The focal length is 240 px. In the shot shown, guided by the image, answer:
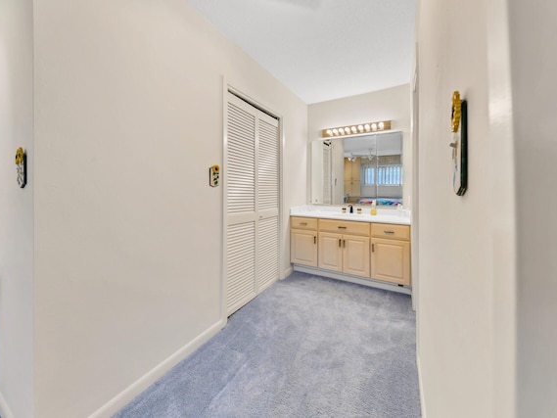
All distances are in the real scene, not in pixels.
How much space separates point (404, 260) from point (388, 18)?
2.13m

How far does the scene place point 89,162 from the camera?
119 centimetres

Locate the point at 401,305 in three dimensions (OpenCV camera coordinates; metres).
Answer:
(1.21, 0.94, 2.30)

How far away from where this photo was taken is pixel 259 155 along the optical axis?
2.58m

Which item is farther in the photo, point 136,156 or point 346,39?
point 346,39

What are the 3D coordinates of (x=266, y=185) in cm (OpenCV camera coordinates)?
(-12, -26, 273)

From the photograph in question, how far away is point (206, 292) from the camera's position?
6.09 ft

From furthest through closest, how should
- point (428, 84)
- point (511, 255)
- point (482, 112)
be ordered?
point (428, 84) → point (482, 112) → point (511, 255)

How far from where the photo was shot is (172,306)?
160 cm

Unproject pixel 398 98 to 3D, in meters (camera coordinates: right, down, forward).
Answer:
(1.46, -1.34, 2.86)

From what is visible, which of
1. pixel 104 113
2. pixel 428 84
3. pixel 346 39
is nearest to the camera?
pixel 428 84

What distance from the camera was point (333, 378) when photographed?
1.46m

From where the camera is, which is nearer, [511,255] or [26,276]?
[511,255]

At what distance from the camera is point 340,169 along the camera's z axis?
3409 millimetres

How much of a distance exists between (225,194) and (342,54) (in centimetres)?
168

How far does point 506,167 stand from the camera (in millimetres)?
237

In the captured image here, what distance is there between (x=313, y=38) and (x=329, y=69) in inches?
20.6

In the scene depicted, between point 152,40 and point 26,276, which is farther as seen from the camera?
point 152,40

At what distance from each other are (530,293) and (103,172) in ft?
5.00

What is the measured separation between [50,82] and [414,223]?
2467 mm

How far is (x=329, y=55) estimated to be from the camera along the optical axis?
2.25 metres

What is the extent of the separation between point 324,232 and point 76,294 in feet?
7.73

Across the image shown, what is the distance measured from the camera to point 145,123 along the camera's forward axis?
1418 millimetres
